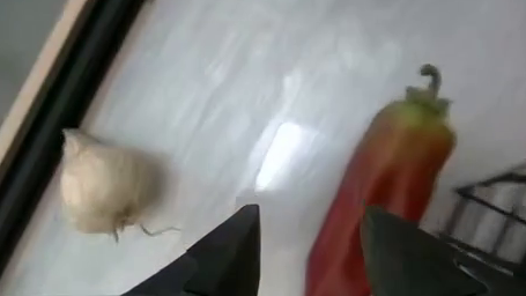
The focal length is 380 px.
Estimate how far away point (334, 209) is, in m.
0.189
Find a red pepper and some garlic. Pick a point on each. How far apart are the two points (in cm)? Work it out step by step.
Red pepper: at (375, 172), depth: about 16.7 cm
Garlic: at (106, 187), depth: about 17.4 cm
Difference across the image: about 12.3 cm
Depth difference = 17.4 - 16.7 = 0.7 cm
Total distance = sqrt(difference across the image^2 + depth difference^2) = sqrt(12.3^2 + 0.7^2) = 12.3 cm
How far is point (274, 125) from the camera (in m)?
0.207
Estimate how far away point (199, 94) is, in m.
0.212
